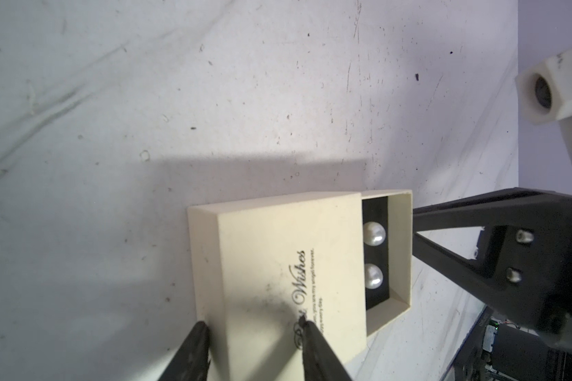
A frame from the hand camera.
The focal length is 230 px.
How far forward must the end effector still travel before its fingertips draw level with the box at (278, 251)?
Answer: I'd say 0.5 in.
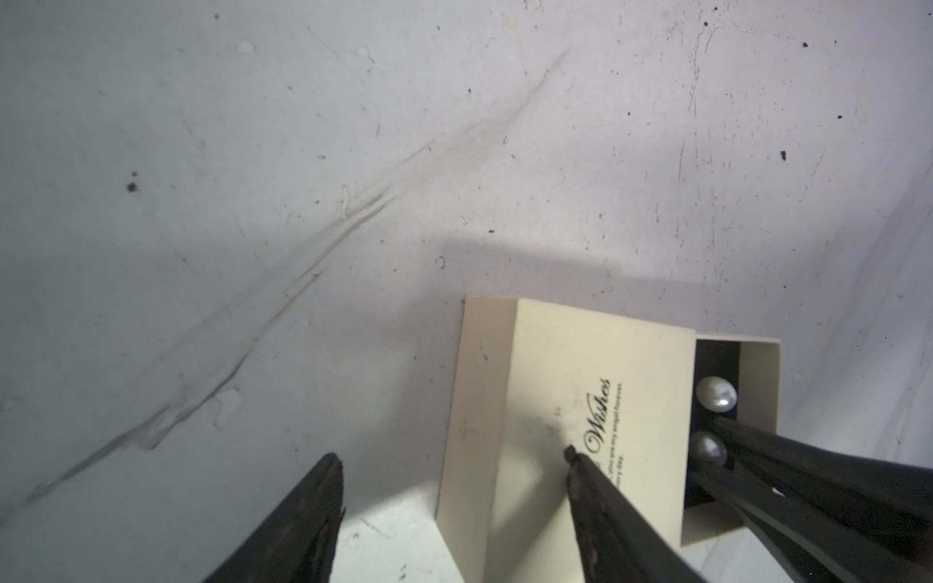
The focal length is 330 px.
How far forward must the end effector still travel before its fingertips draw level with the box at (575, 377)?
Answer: I'd say 0.7 in.
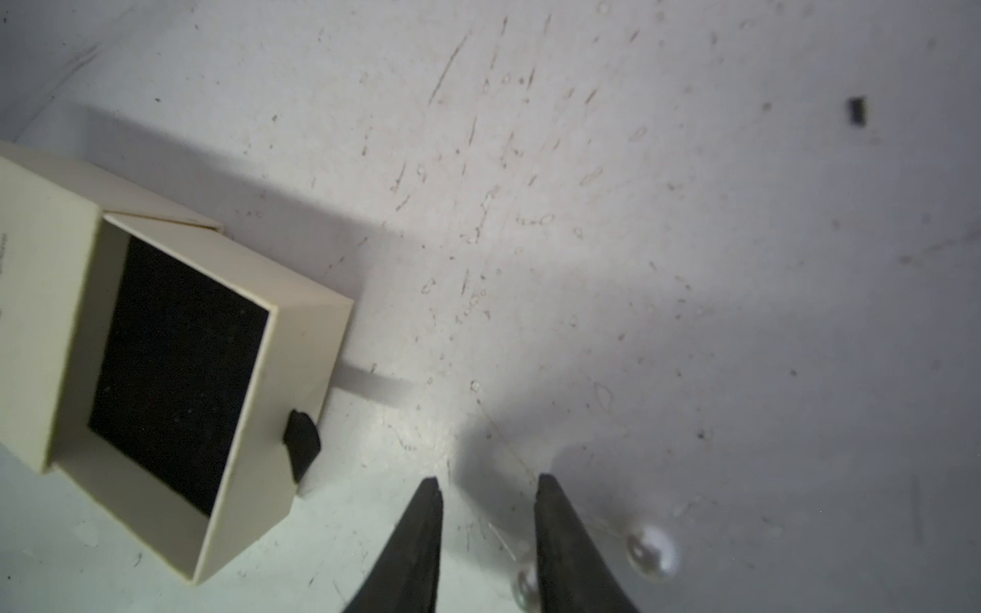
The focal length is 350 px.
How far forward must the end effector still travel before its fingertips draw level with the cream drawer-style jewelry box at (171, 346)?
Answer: I'd say 1.1 in.
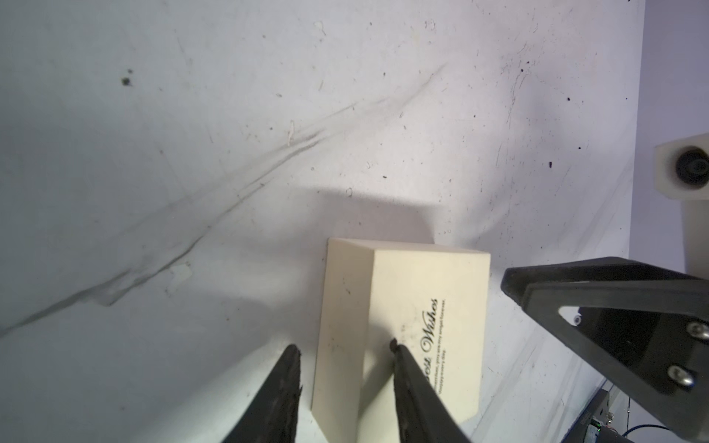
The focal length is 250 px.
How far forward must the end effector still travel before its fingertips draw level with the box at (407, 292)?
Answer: I'd say 0.6 in.
